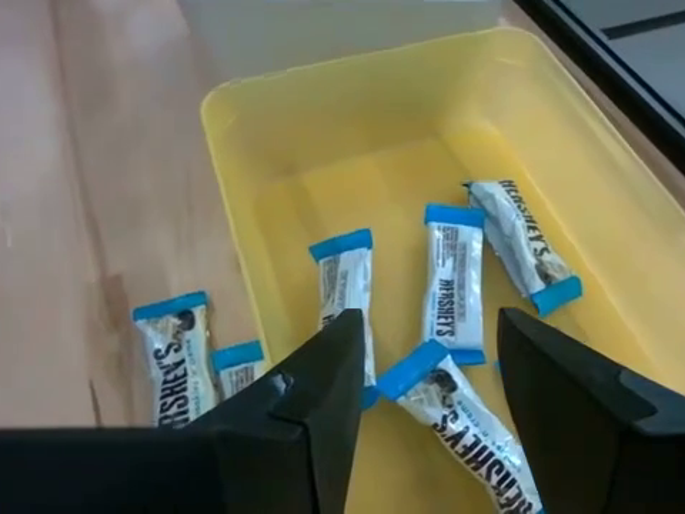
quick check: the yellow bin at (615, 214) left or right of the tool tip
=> My answer: right.
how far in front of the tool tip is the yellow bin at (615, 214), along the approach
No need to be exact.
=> The yellow bin at (615, 214): 5 in.
